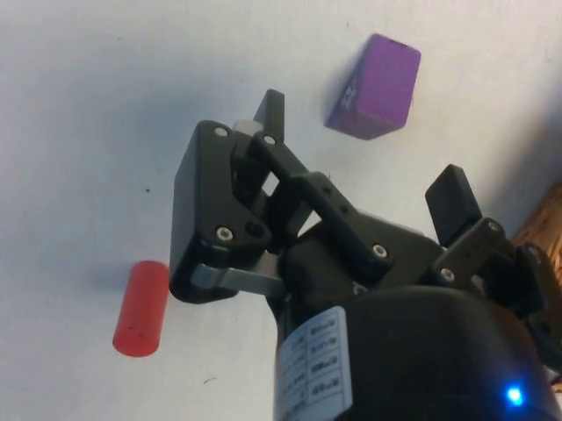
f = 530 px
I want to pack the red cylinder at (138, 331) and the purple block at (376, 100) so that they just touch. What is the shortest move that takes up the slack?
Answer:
15.7 cm
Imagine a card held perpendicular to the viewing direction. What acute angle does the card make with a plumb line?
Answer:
49 degrees
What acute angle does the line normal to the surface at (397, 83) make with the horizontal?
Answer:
46 degrees
